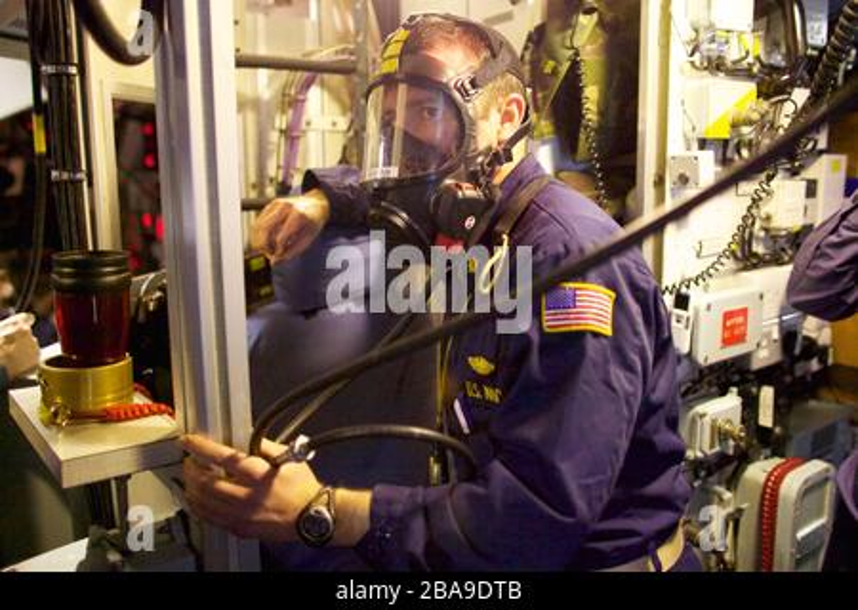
i need the depth for the coiled hose seen at (592, 134) It's about 2.01 m away.
How much jaw opening does the metal pipe seen at (296, 63) require? That'd be about 0.03 m.
Estimate the full-face gas mask seen at (431, 142)'s real width, not how big it looks in the image. Maybe 0.21 m.
Planning a pinch grasp on the coiled hose seen at (592, 134): how wide is it? 0.03 m or so.
